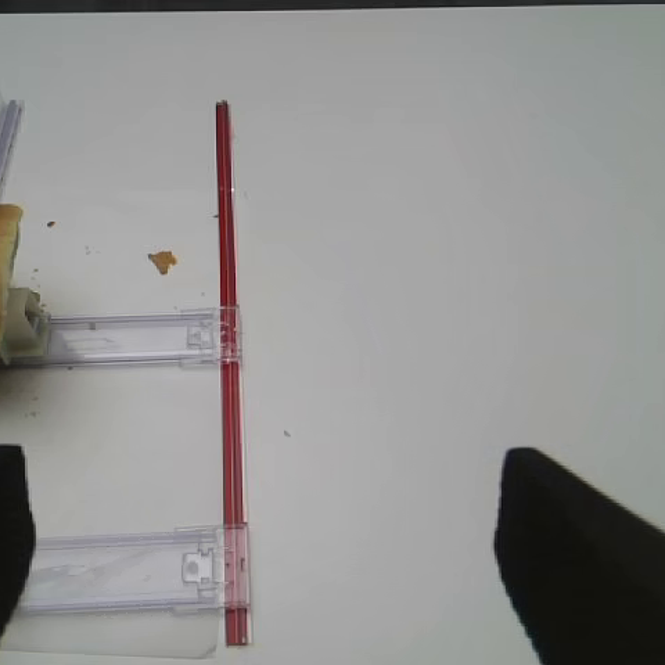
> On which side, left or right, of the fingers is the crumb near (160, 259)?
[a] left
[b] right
a
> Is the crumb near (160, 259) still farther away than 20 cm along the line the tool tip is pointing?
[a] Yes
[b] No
a
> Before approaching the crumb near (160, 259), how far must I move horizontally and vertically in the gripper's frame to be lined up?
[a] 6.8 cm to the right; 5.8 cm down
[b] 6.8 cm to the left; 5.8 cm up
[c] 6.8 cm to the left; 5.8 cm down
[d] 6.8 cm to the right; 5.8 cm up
c
